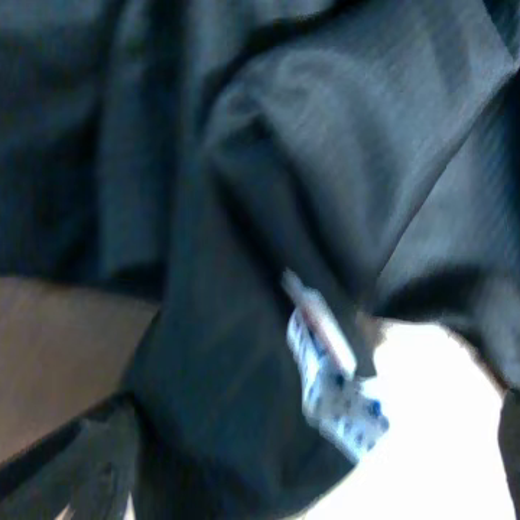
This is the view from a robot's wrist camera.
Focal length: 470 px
The arm's lateral step to align the jaws with the fabric at (494, 159) is 0.05m right.
The approach-axis offset between the TCP and the fabric at (494, 159) is 0.05m.
